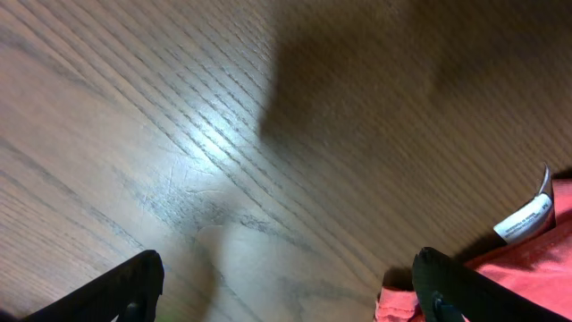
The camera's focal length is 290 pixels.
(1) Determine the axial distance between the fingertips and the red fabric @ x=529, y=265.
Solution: Approximately 4.0 cm
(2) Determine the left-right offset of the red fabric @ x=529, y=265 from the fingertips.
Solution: Right 12.6 cm
